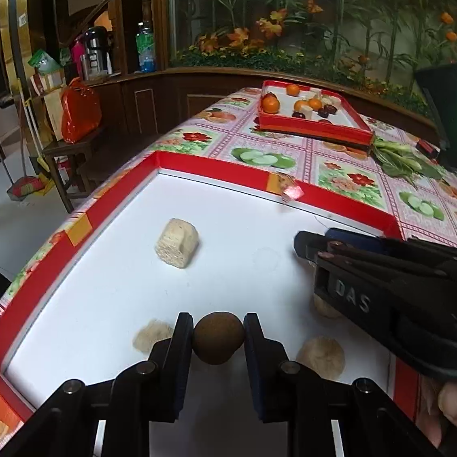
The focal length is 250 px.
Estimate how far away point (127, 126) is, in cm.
123.3
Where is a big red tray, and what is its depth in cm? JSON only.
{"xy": [358, 130], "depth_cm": 32.7}
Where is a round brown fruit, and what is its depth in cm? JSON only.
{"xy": [219, 333], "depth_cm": 10.7}
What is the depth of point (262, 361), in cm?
8.3
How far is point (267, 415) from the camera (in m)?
0.063
